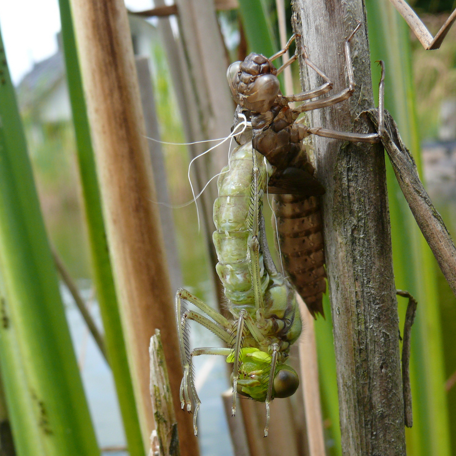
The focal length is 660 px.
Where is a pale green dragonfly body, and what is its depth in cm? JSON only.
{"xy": [244, 293], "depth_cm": 11.1}
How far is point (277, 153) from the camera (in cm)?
10.9
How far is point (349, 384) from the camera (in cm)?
10.4
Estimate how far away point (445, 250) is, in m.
0.095
